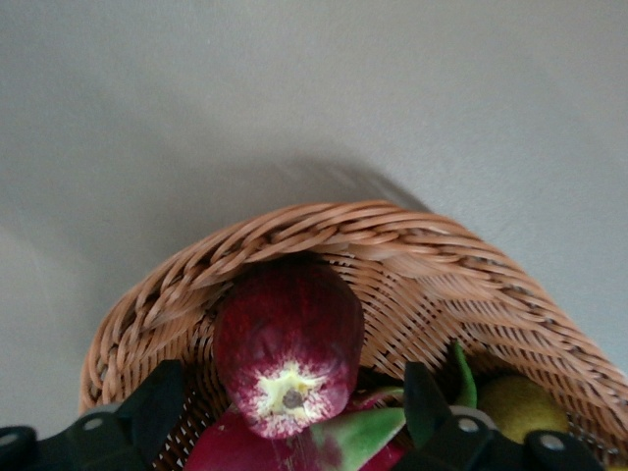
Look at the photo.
Input: Would turning the camera left swing it toward or away from the bumpy green fruit @ (517, 404)?
Output: away from
Input: Tapping the brown wicker basket @ (433, 285) on its right edge sends it which way, toward the centre or away from the centre of the image?
Output: toward the centre
